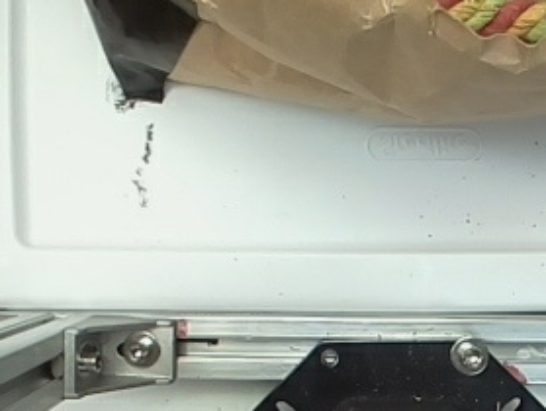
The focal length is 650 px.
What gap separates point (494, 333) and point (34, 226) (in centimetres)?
21.7

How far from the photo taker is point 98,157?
302mm

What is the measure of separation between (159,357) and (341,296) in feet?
0.278

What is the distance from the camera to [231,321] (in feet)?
0.964

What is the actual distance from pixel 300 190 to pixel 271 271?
0.038 meters

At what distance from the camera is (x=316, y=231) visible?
0.292m

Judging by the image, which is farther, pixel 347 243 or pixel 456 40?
pixel 347 243

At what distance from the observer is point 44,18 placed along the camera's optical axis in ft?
1.007

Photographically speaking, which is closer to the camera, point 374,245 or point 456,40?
point 456,40

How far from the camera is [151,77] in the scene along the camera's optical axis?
11.39 inches

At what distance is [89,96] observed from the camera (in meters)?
0.303

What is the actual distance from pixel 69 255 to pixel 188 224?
0.186ft

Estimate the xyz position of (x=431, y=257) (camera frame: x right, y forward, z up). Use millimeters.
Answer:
(71, 286, -23)

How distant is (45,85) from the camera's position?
306 mm

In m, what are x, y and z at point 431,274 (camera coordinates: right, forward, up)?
(0.071, 0.286, -0.031)

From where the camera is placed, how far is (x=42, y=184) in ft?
1.001

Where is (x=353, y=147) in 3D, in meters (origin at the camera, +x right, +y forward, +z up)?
(0.036, 0.291, 0.026)

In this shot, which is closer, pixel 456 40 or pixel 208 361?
pixel 456 40

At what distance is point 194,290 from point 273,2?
161 millimetres

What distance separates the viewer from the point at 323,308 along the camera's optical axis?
290mm

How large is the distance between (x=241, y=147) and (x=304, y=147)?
0.092 feet
